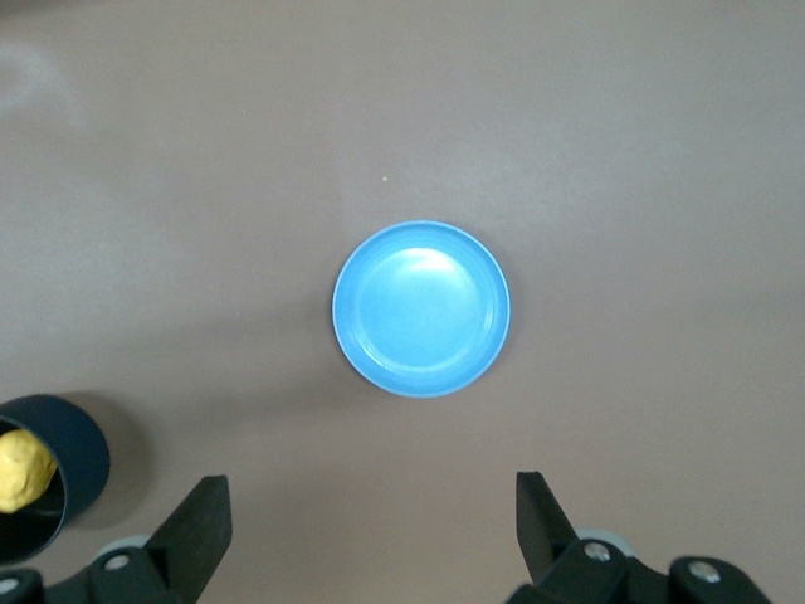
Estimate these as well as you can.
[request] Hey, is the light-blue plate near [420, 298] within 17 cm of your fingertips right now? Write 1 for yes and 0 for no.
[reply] 0
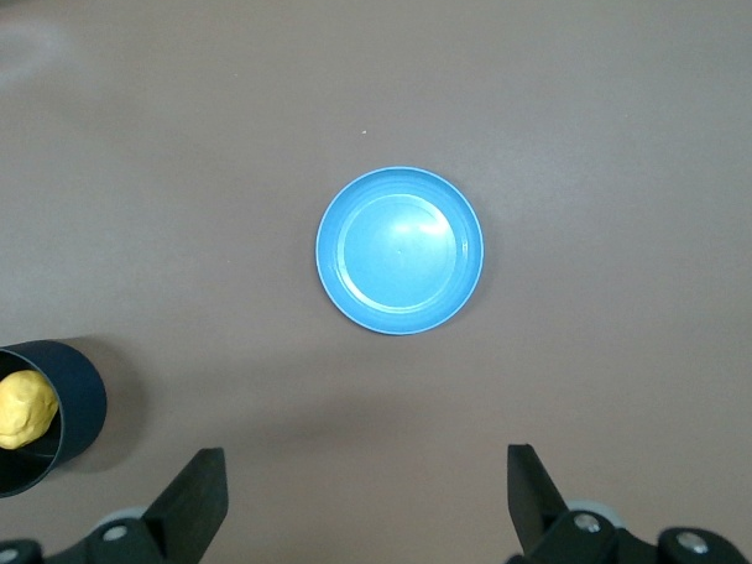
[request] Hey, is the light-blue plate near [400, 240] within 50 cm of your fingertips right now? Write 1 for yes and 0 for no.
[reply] 1
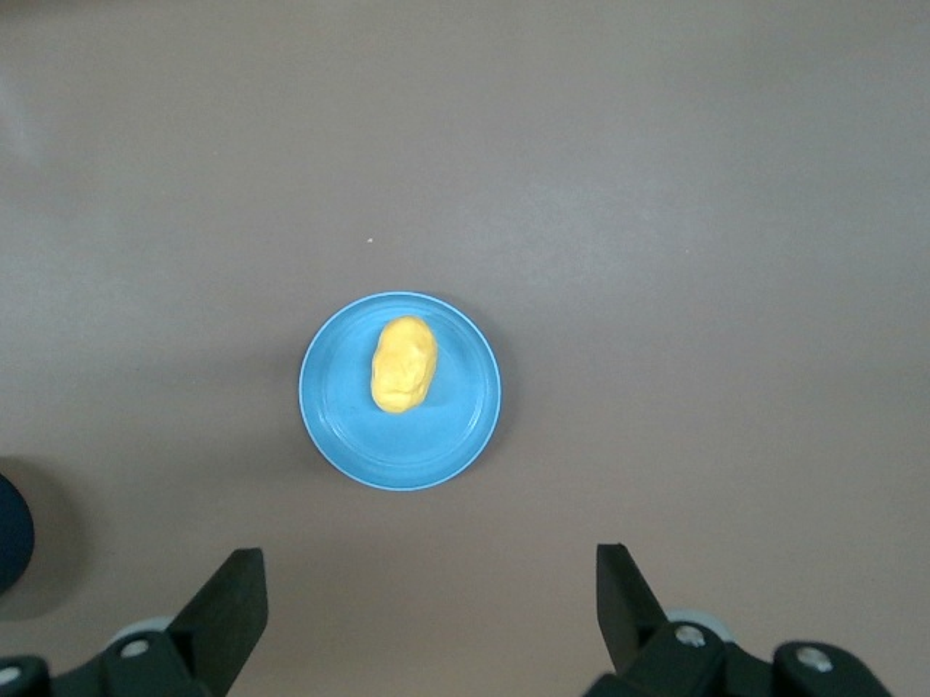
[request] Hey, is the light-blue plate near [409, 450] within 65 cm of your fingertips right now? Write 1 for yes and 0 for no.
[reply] 1
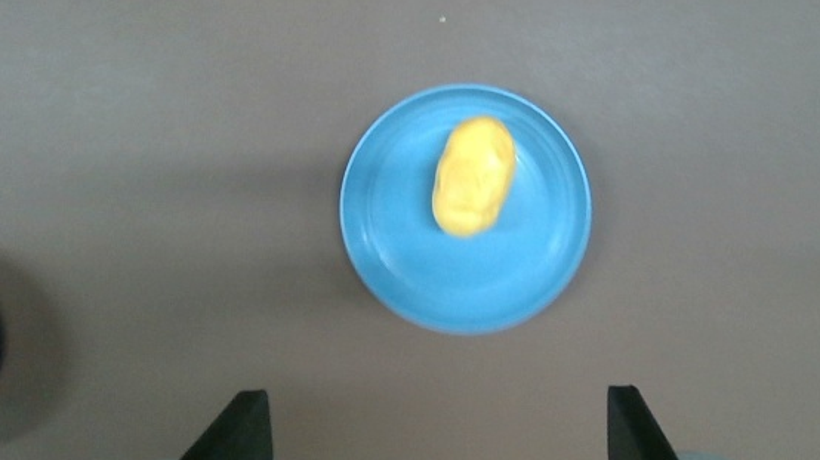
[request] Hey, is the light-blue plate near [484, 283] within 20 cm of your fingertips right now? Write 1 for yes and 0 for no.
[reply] 0
